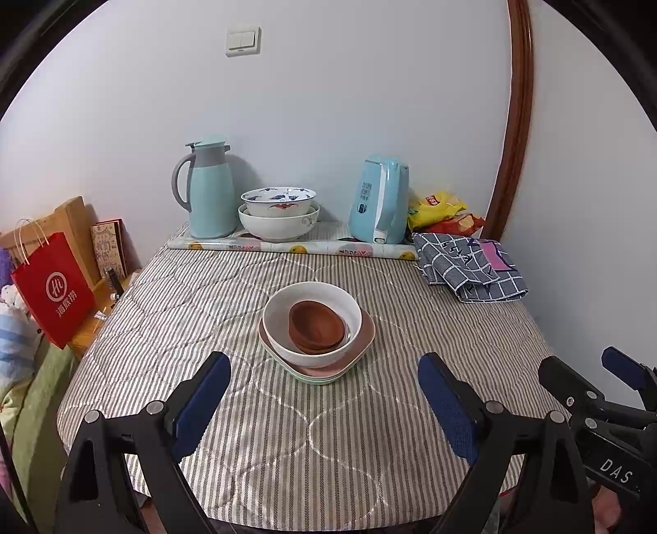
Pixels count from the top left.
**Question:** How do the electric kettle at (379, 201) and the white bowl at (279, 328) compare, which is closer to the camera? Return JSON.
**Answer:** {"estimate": "white bowl"}

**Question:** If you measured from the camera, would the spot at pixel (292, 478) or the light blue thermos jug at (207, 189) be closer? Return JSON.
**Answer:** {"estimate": "spot at pixel (292, 478)"}

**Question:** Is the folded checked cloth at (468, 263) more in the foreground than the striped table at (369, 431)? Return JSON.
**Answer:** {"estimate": false}

